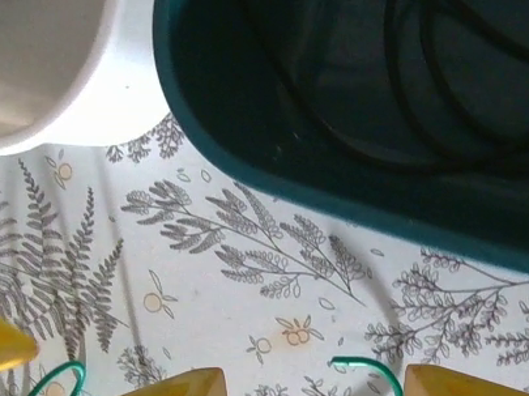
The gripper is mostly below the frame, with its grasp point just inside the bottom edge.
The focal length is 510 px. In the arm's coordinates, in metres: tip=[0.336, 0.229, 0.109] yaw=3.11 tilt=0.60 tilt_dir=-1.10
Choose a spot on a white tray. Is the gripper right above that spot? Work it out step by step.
White tray: pixel (84, 94)
Where the gripper would land: (394, 318)
Gap right in the image ≈ -0.077 m
Gap up in the image ≈ 0.071 m
Image right, in the arm's axes = (cos(yaw), sin(yaw)) = (cos(3.11), sin(3.11)) = (-1.000, 0.032)
Image up, in the arm's axes = (-sin(yaw), cos(yaw)) = (-0.032, -1.000)
Move = gap right · image right + gap up · image up = -0.077 · (-1.000, 0.032) + 0.071 · (-0.032, -1.000) = (0.075, -0.073) m
New position = tip + move = (0.336, 0.229) + (0.075, -0.073) = (0.411, 0.156) m
Length of the move = √(0.075² + (-0.073)²) = 0.105 m
Lined up (within 0.02 m)? 0.105 ≥ 0.02, so no
